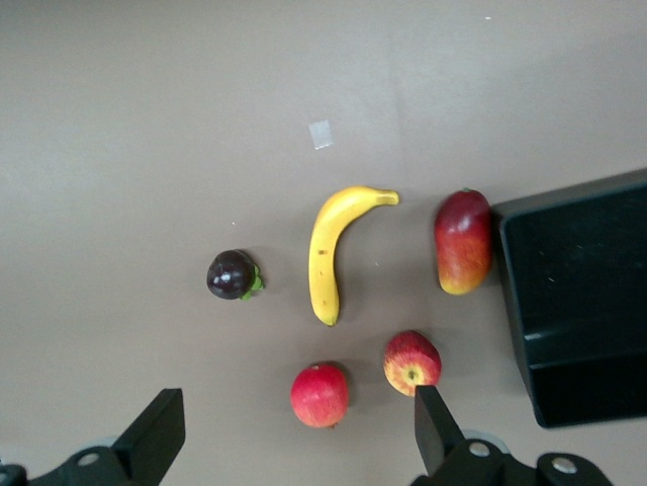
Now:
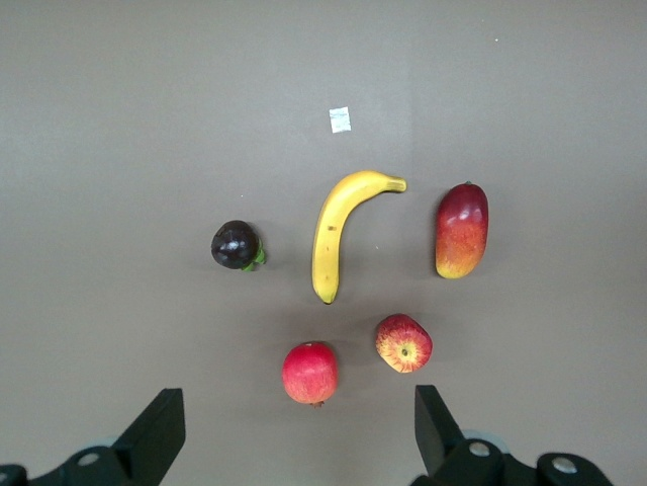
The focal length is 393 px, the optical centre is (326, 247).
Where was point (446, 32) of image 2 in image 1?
[427, 21]
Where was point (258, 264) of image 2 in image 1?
[257, 290]
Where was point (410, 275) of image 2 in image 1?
[415, 290]
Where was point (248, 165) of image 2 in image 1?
[234, 192]
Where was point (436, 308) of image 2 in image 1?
[447, 322]
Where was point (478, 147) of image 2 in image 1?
[478, 145]
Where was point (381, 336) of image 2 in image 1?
[386, 359]
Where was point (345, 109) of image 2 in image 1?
[325, 122]
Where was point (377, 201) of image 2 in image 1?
[370, 217]
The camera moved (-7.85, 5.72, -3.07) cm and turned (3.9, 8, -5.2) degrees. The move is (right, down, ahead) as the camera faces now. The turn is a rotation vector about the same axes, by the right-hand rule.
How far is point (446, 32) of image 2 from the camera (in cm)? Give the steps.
In image 1: (427, 21)
Lens distortion: small
Without the rotation = (427, 21) rotated by (-3.9, -8, 5.2) degrees = (385, 68)
Shift in x = 385 - 446 = -61 px
Pixels from centre = 385 - 326 = 59 px
Depth = (focal length * move right - pixels from centre * move ahead) / shift = (393 * (-7.85) - 59 * (-3.07)) / (-61) = (-3085.05 - (-181.13)) / (-61) = -2903.92 / (-61) = 47.6 cm
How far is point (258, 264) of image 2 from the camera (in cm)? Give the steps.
In image 1: (257, 290)
Lens distortion: small
Without the rotation = (257, 290) rotated by (-3.9, -8, 5.2) degrees = (193, 310)
Shift in x = 193 - 258 = -65 px
Pixels from centre = 193 - 326 = -133 px
Depth = (focal length * move right - pixels from centre * move ahead) / shift = (393 * (-7.85) - (-133) * (-3.07)) / (-65) = (-3085.05 - 408.31) / (-65) = -3493.36 / (-65) = 53.7 cm
